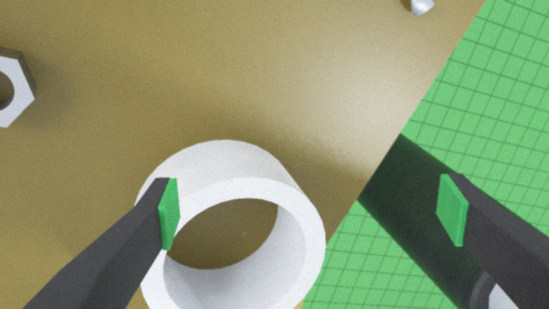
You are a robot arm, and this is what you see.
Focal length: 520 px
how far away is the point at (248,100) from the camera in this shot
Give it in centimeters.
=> Approximately 28.5 cm.
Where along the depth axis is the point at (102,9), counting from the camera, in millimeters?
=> I'd estimate 244 mm.
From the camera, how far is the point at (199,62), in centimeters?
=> Estimated at 26.8 cm.
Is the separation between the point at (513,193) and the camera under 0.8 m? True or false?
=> false
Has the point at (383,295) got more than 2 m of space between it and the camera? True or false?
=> false
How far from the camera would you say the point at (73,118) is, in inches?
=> Close to 10.2 in.
